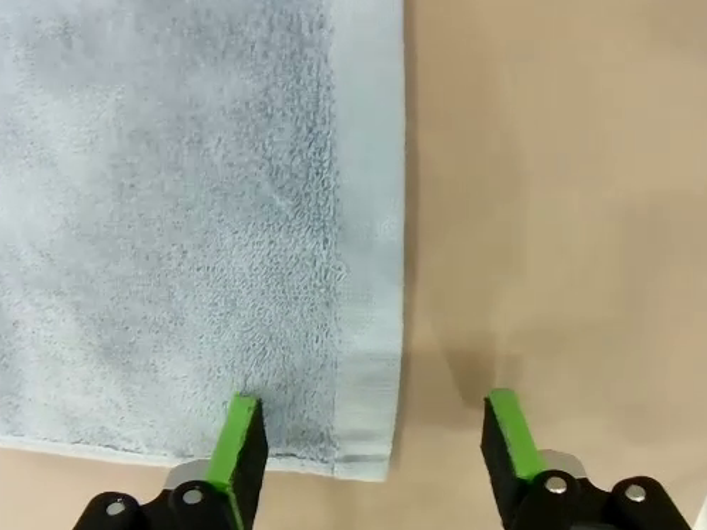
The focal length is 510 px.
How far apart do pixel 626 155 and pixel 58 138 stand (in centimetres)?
16.3

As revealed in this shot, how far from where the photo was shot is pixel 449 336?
5.82 inches

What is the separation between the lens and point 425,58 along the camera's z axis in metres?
0.123

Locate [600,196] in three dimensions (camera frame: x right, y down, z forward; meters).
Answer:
(0.069, -0.020, 0.132)

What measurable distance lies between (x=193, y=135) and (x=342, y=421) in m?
0.097

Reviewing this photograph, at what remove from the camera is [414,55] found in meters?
0.123

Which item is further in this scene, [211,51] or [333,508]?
[333,508]

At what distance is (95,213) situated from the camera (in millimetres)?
139

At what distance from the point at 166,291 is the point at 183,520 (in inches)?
2.94

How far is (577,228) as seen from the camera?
0.446 feet

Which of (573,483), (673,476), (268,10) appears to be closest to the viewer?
(573,483)

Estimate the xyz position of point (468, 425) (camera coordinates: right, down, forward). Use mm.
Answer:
(37, 52, 158)

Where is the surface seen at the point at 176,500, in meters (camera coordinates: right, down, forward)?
(-0.037, 0.048, 0.094)

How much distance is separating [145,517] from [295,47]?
0.379 ft

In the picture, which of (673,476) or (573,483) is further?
(673,476)

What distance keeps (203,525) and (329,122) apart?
0.098 m

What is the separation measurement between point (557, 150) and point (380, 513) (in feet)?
0.449

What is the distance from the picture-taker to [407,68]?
0.124 metres

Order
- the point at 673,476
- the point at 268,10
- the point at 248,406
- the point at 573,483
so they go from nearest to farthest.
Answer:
1. the point at 573,483
2. the point at 268,10
3. the point at 248,406
4. the point at 673,476

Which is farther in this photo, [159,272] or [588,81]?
[159,272]

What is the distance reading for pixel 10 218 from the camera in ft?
0.458

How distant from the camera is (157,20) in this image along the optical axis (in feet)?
0.395

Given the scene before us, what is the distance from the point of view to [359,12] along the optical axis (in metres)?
0.119
